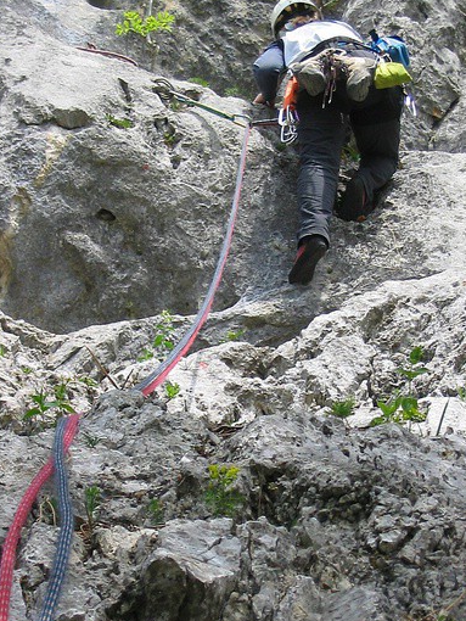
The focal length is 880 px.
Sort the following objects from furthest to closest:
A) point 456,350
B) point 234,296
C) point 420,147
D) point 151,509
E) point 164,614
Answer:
1. point 420,147
2. point 234,296
3. point 456,350
4. point 151,509
5. point 164,614

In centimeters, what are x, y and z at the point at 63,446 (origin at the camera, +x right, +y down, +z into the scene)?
(-61, 49, 322)

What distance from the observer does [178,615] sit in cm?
248

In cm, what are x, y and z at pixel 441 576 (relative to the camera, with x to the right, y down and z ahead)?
(61, 77, 257)

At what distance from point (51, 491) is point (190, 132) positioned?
397cm

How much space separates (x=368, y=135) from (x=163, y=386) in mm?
3212

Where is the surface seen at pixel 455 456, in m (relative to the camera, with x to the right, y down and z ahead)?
(0.83, 0.54, 3.28)

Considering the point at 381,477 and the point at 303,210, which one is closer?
the point at 381,477

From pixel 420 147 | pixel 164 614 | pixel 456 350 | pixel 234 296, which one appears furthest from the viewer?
pixel 420 147

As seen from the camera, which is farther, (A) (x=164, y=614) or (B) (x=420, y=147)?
(B) (x=420, y=147)

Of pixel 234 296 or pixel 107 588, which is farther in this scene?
pixel 234 296

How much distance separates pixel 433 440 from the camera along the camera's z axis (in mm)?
3408

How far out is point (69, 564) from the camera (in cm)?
266

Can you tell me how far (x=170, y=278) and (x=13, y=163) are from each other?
4.15 feet

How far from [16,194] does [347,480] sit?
11.2 ft

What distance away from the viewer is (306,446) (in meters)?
3.31

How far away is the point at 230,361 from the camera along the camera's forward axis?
464 cm

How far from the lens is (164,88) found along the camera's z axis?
22.4 feet

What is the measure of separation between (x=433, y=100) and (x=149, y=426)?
5.54 m

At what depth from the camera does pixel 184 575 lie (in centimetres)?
249

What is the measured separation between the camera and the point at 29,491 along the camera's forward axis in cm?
293

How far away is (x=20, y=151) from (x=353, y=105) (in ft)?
7.96

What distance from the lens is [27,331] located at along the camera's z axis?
196 inches
